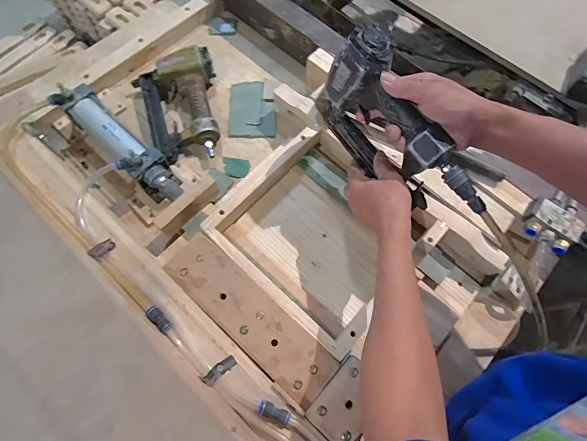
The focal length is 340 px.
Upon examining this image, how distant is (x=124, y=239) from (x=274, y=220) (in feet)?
0.78

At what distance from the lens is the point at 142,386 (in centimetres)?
38.0

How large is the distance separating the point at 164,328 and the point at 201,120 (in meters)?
0.37

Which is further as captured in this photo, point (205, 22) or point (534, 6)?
point (205, 22)

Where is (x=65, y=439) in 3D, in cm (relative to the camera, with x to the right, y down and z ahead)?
(-23.6, 22.6, 35.7)

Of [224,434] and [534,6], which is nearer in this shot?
[224,434]

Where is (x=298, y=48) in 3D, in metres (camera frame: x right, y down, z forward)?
(0.010, -0.354, 0.709)

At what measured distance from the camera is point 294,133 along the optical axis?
0.67 metres

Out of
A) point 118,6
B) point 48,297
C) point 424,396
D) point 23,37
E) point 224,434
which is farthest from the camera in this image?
point 23,37

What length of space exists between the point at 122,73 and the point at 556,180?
2.493 feet

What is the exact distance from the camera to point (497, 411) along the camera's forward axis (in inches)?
11.70

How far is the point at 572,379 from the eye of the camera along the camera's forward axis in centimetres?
28.5

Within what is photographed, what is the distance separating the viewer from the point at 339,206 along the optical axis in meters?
0.61

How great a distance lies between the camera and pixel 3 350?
0.38 metres

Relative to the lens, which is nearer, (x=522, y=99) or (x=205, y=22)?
(x=522, y=99)

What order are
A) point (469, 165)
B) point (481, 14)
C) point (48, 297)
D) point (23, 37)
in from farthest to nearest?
point (23, 37) → point (481, 14) → point (469, 165) → point (48, 297)

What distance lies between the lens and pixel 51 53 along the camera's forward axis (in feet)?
4.39

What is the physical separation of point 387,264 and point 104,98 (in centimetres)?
62.9

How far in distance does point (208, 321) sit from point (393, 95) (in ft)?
1.28

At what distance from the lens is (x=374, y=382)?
0.32m

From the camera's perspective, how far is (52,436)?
0.36 m

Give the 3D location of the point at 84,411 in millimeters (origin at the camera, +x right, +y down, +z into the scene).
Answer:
(-223, 204, 368)

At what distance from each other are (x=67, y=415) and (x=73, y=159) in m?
0.46
